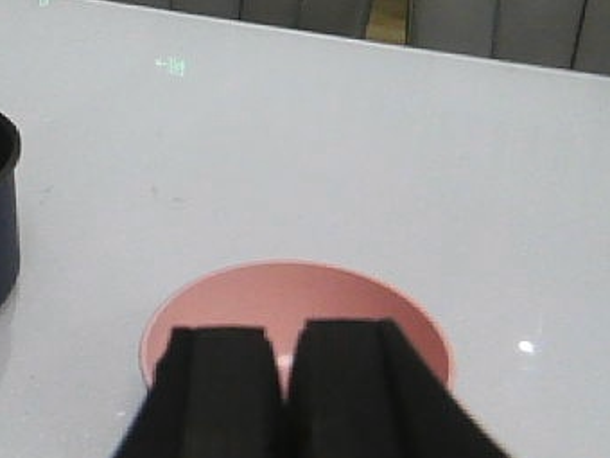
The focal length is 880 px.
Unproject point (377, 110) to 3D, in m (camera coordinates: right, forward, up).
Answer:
(0.064, 0.765, 0.104)

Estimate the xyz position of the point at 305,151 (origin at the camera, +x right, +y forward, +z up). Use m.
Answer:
(0.001, 0.687, 0.061)

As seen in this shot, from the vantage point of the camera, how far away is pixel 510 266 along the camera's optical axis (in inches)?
22.03

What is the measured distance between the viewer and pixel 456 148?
2.309 feet

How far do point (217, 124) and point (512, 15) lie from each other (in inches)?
23.65

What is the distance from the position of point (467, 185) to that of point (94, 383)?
0.323 meters

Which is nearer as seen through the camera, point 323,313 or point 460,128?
point 323,313

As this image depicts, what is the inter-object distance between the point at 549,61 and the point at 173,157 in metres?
0.697

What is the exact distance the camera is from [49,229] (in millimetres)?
565

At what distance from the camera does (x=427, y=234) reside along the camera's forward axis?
589 mm

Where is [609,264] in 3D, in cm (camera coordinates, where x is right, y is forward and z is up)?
(19.1, 56.7, -2.2)

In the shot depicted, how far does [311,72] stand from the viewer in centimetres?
83.5

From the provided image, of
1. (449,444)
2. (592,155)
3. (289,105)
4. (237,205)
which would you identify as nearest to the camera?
(449,444)

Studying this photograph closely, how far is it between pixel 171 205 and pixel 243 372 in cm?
51.1

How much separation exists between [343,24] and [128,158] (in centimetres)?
61.1

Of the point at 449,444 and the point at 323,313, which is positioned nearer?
the point at 449,444

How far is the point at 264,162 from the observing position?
2.182ft

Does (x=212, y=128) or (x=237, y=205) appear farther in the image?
(x=212, y=128)

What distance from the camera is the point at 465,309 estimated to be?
0.518 meters

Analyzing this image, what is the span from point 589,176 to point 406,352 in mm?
605

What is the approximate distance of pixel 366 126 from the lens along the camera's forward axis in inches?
28.88

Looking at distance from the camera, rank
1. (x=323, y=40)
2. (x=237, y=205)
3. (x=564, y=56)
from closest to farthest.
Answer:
(x=237, y=205)
(x=323, y=40)
(x=564, y=56)

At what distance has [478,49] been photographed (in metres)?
1.171
